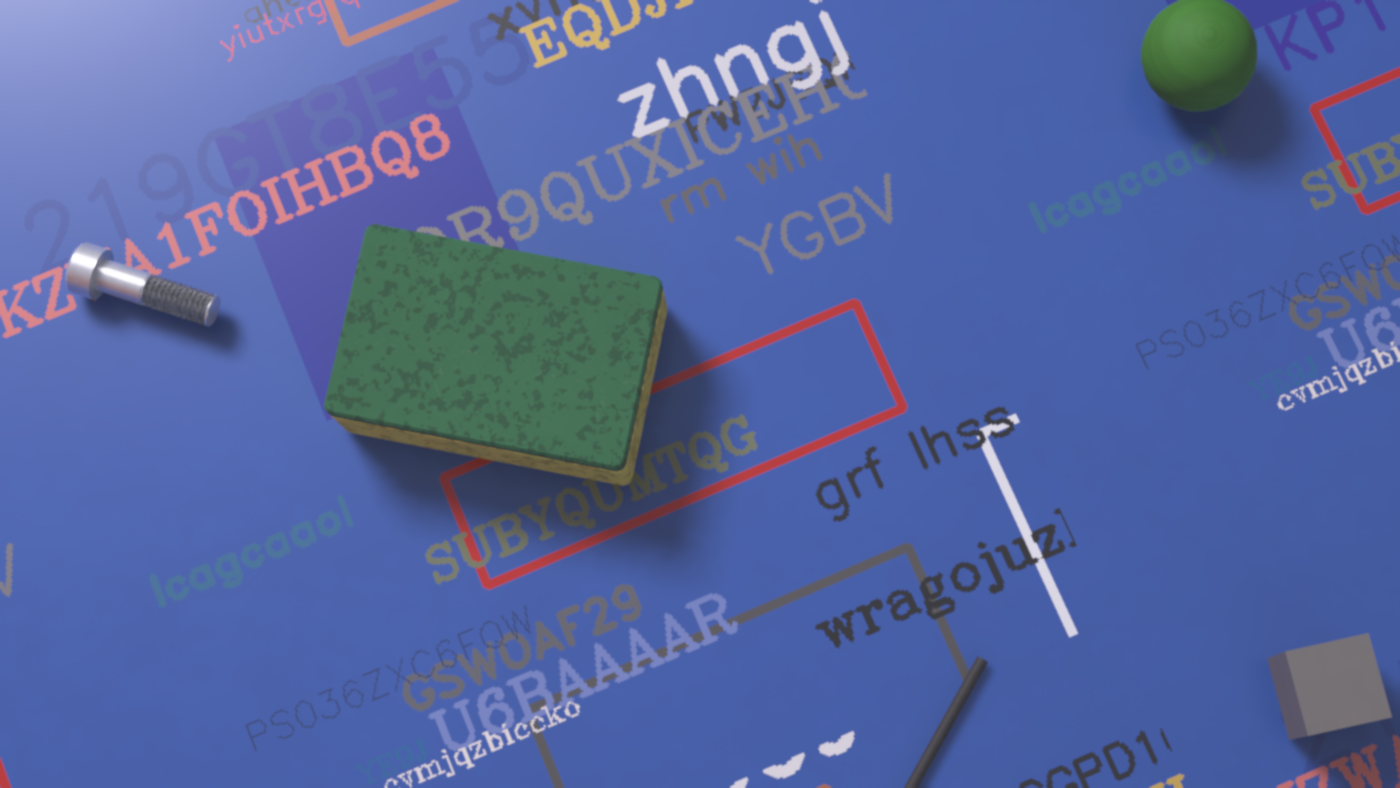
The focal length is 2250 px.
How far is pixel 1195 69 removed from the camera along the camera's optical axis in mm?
766

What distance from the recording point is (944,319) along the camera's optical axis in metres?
0.789

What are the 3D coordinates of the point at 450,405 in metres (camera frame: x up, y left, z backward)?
(-0.004, 0.083, -0.751)

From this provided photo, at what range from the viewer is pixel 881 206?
798mm

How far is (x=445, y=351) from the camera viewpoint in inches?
29.73

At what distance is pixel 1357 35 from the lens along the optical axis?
0.804 metres

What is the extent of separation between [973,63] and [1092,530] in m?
0.173

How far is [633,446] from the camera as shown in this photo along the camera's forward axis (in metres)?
0.763

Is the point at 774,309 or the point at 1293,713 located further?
the point at 774,309

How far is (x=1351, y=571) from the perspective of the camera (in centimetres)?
76.7

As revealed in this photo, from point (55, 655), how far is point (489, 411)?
0.579 feet

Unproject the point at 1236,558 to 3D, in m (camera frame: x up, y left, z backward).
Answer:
(-0.056, -0.184, -0.769)

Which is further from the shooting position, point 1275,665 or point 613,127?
point 613,127

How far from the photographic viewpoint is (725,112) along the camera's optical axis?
80.7cm

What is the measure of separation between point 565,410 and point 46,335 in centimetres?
19.6

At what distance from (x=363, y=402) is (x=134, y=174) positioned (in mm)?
135

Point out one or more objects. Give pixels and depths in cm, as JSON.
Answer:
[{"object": "bolt", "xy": [136, 286], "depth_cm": 78.6}, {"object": "ball", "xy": [1199, 54], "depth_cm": 76.5}]
